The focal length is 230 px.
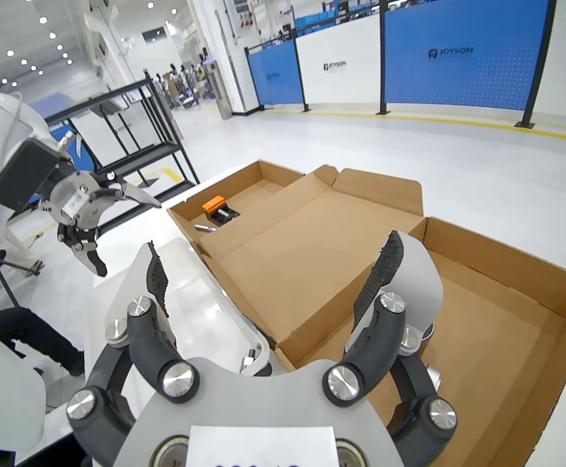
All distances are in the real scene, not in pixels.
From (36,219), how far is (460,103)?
5.765 m

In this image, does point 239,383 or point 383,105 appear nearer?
point 239,383

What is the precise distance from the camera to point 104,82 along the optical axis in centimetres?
460.1

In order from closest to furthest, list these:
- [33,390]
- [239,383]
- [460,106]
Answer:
[239,383] < [33,390] < [460,106]

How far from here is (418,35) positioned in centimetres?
218.9

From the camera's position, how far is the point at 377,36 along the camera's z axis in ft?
8.035

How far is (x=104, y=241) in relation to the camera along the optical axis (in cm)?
69.1

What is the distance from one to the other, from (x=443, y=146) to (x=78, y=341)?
9.997 ft

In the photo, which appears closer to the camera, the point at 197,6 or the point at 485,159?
the point at 485,159

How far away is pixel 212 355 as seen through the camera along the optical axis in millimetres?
339

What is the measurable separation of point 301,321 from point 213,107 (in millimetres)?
5899

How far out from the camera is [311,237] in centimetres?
40.9

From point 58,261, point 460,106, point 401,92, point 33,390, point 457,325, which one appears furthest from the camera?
point 401,92

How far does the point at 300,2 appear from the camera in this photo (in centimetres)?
415.7

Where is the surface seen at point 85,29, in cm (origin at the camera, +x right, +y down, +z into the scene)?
(-446.5, -461.4, 431.6)

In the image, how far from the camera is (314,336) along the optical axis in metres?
0.309

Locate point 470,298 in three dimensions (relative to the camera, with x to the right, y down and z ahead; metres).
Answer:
(0.265, 0.094, 0.325)

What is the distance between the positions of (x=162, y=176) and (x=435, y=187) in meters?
3.327

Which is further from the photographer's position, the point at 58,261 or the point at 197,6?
the point at 197,6

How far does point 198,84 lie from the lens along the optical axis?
503.9 centimetres

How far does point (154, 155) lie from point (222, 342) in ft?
5.125

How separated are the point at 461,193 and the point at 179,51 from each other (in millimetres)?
6372

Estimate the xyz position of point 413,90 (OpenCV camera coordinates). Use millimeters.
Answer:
(1479, -1642, 2537)
